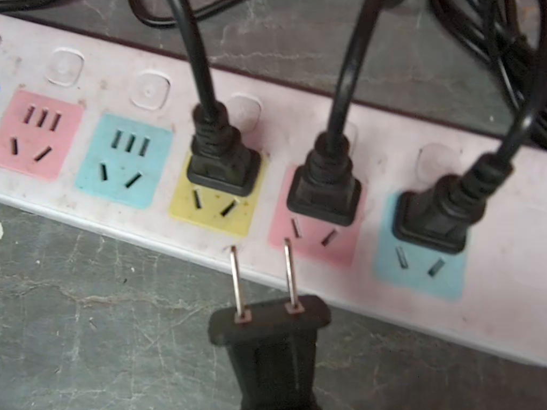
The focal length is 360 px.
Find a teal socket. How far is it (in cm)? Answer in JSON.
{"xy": [123, 158], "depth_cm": 15.2}
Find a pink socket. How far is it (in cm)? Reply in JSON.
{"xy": [35, 133], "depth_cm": 15.5}
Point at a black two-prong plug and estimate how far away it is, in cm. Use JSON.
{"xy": [270, 334], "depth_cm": 8.0}
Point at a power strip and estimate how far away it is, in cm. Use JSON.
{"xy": [516, 267], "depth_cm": 13.9}
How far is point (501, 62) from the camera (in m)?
0.172
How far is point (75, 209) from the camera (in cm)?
14.7
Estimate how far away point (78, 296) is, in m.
0.170
